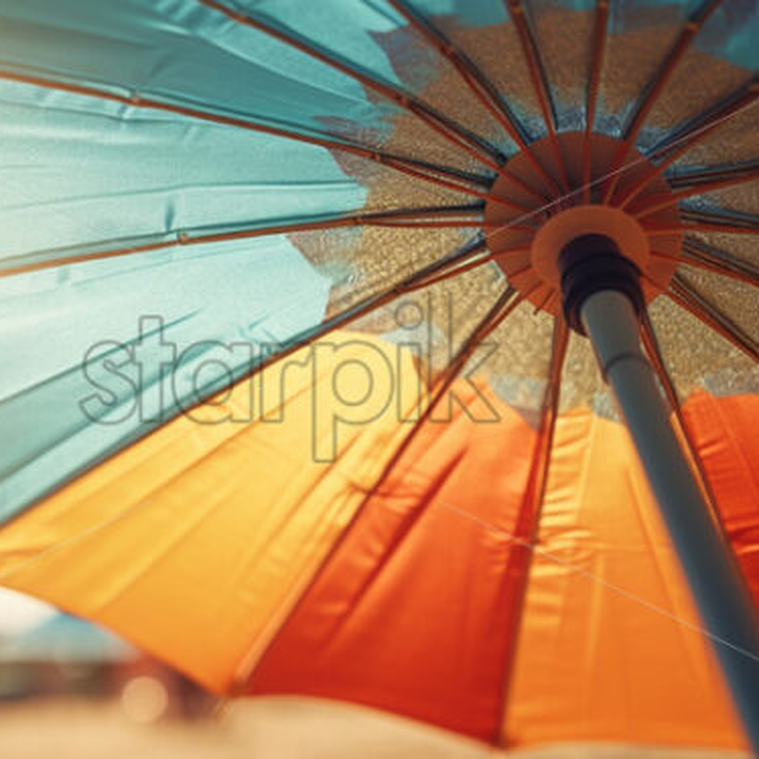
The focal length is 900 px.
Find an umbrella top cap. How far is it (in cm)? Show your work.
Location: (577, 212)
Endpoints: (486, 218), (676, 210)
Size in pixels = √((676 - 486)² + (218 - 210)²) = 190 px
Actual size ≈ 17.2 cm
Distance = focal length · actual size / size in pixels = 900 · 17.2 / 190 = 81.5 cm
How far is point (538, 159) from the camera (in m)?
0.82
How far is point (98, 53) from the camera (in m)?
0.74
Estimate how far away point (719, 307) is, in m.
0.90
